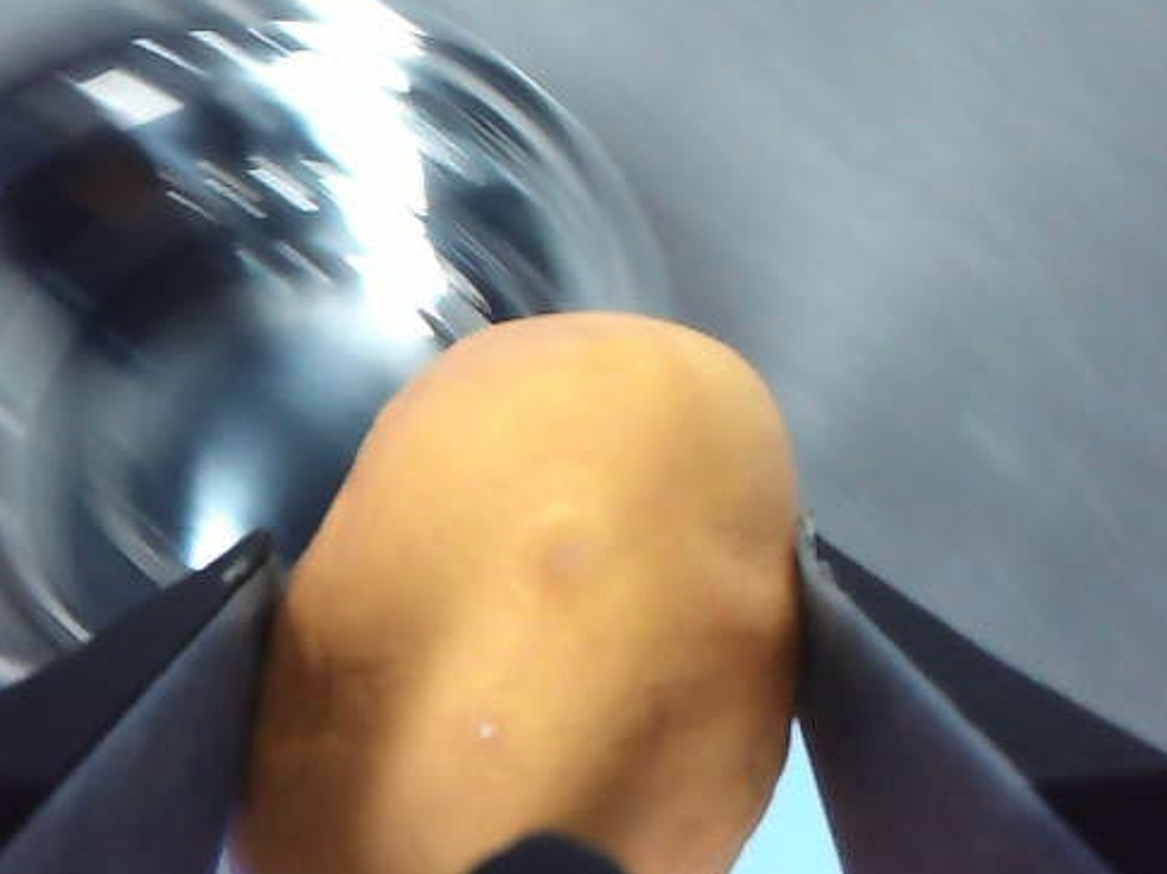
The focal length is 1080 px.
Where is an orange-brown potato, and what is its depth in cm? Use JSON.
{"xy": [535, 630], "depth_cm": 9.5}
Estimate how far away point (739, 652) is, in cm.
10.7
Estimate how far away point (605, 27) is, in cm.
50.1
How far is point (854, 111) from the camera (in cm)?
48.6
